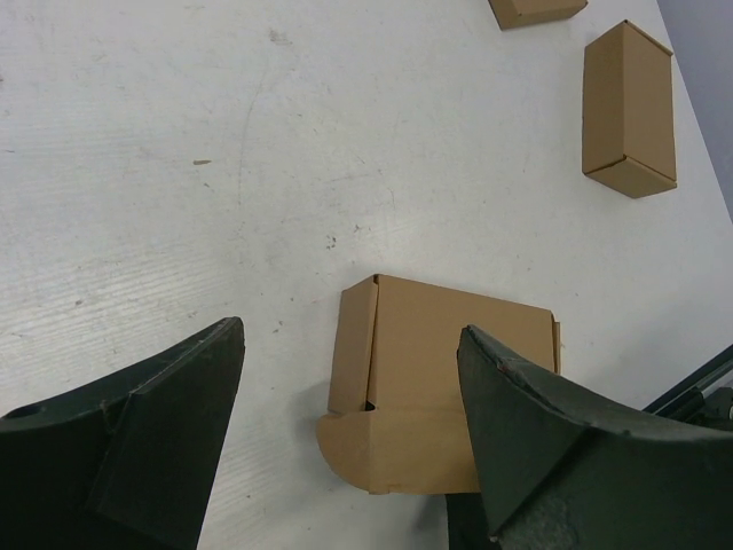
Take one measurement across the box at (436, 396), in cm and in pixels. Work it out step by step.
Actual size ~ 14.2 cm
Edges: (417, 493), (459, 291)
Apparent size = sqrt((459 - 417)**2 + (493 - 291)**2) = 206 px
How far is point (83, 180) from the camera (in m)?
0.287
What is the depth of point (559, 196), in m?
0.491
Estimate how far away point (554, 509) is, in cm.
7.1
